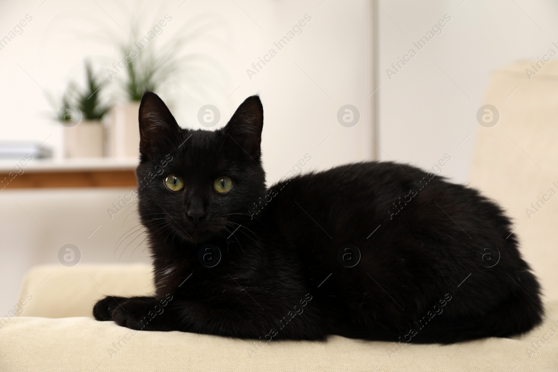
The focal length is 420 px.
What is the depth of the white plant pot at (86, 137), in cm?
228.5
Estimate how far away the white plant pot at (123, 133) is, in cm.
223.4
